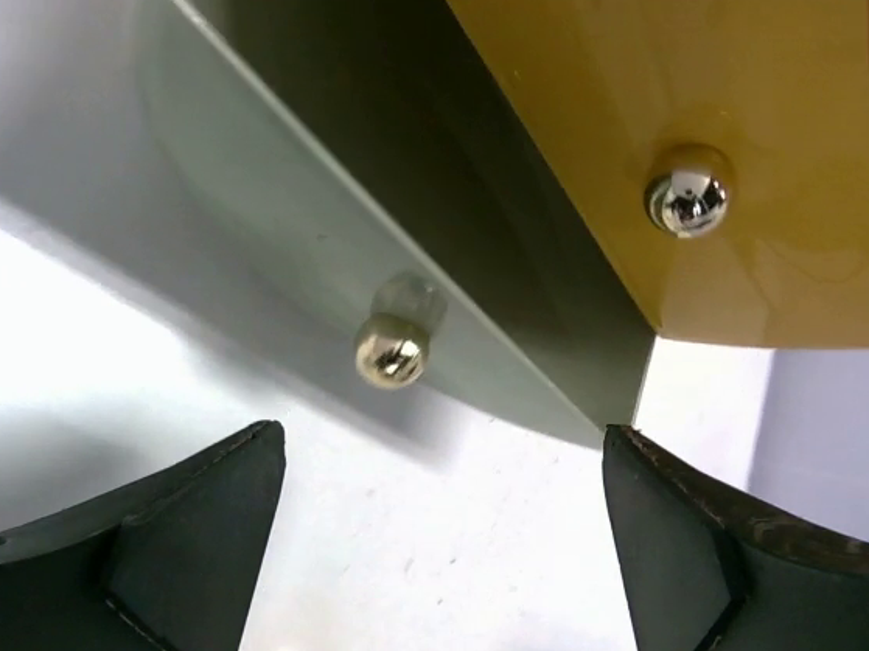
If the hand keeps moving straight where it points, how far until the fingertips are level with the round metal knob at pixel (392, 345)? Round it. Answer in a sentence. Only counting the approach direction, the round metal knob at pixel (392, 345) is forward of the fingertip plane by 0.04 meters.
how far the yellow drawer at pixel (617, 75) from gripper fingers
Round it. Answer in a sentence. The Euclidean distance from the gripper fingertips to the yellow drawer is 0.09 meters.
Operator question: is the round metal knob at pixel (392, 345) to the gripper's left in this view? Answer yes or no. yes
